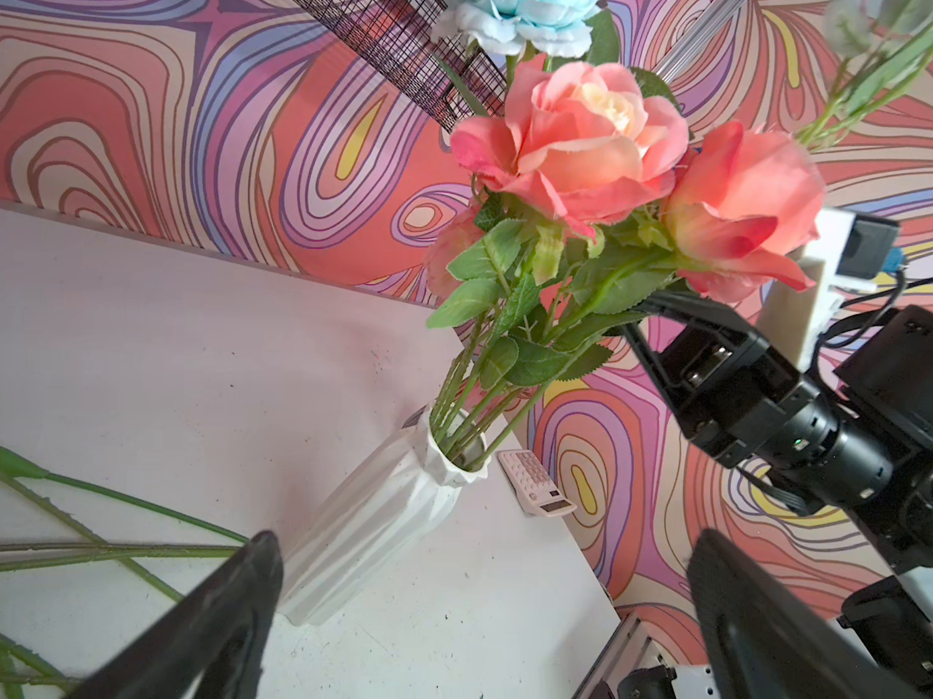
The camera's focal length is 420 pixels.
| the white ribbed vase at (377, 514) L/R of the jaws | left |
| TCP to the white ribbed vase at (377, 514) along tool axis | 0.172 m |
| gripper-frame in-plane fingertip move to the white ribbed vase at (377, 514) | 0.084 m left, 0.191 m down |
